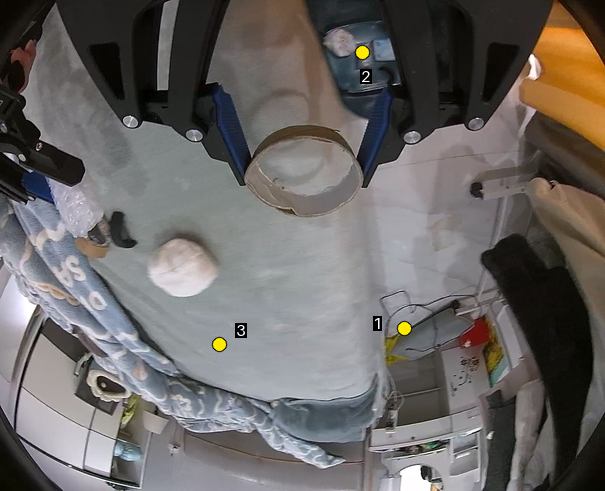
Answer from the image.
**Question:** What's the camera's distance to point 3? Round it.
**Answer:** ~39 cm

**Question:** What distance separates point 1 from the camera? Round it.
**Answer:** ~110 cm

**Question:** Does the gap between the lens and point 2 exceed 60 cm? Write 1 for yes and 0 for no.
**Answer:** 0

